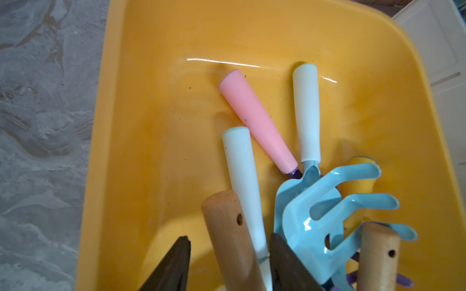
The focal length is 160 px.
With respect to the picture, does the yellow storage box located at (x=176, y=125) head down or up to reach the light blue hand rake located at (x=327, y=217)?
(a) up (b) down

b

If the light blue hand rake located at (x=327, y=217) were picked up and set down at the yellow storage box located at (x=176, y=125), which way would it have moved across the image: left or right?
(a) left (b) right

a

